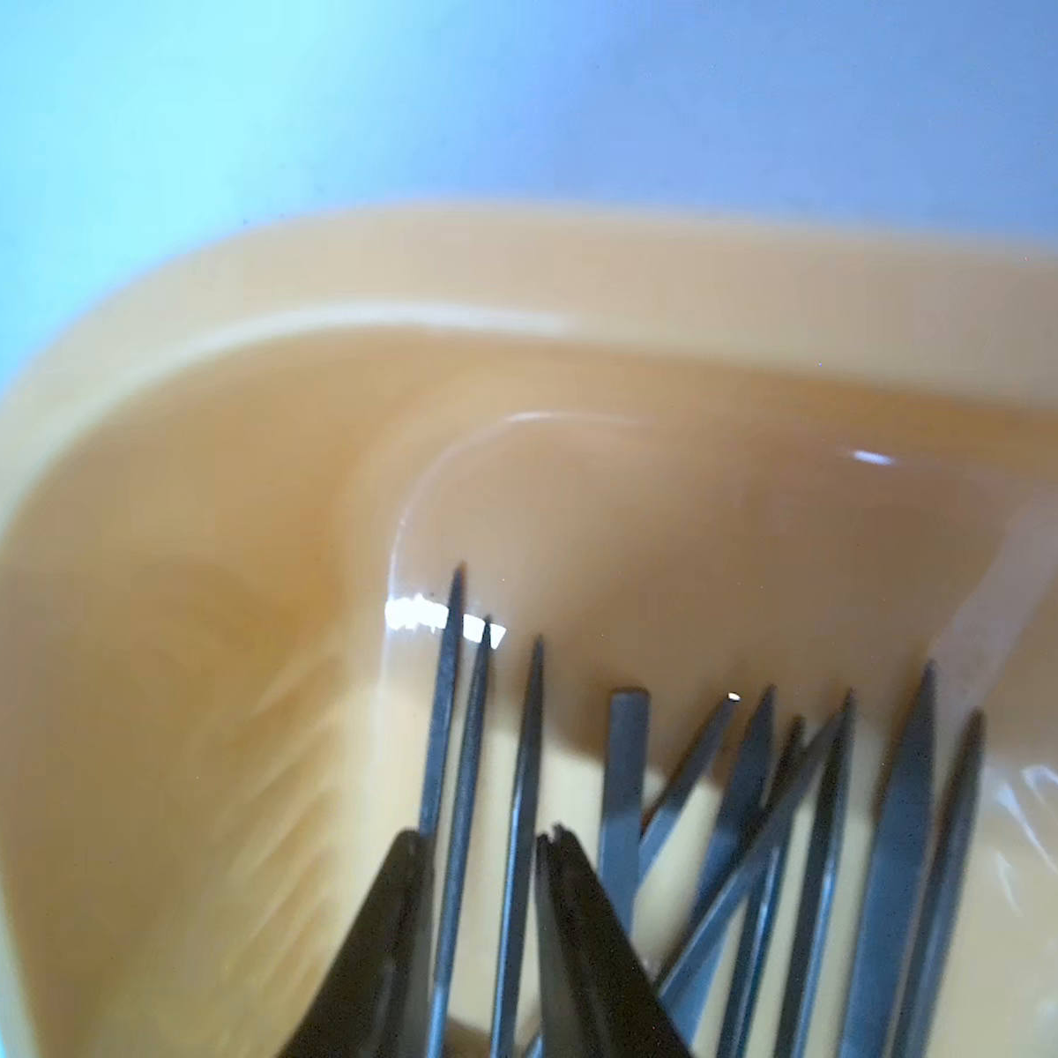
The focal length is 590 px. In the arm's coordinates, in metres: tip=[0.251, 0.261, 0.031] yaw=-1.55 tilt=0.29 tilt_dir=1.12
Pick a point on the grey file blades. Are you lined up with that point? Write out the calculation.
Grey file blades: at (621, 779)
Going straight down, the gripper lands at: (502, 772)
Gap right in the picture ≈ 0.022 m
Gap up in the picture ≈ 0.004 m
Picture right, in the arm's axes = (cos(yaw), sin(yaw)) = (cos(-1.55), sin(-1.55)) = (0.021, -1.000)
Picture up, in the arm's axes = (-sin(yaw), cos(yaw)) = (1.000, 0.021)
Move = gap right × picture right + gap up × picture up = 0.022 × (0.021, -1.000) + 0.004 × (1.000, 0.021) = (0.004, -0.022) m
Target = tip + move = (0.251, 0.261) + (0.004, -0.022) = (0.255, 0.239) m
Length of the move = √(0.004² + (-0.022)²) = 0.022 m
Lined up (within 0.02 m)? 0.022 ≥ 0.02, so no
